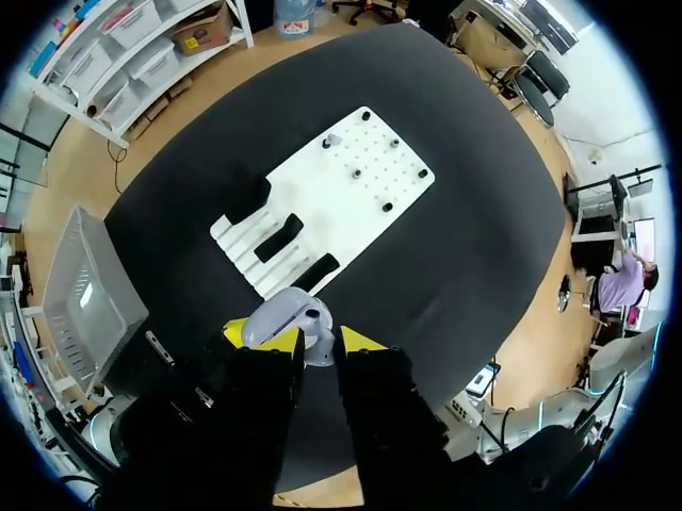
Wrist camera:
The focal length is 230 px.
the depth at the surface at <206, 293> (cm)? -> The surface at <206, 293> sits about 28 cm away.
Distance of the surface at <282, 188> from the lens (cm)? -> 28 cm, roughly.
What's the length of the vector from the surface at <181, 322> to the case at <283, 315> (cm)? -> I get 27 cm.
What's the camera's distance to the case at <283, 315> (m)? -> Maybe 0.11 m.
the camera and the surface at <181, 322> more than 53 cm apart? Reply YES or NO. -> NO
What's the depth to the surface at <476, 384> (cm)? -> 71 cm.
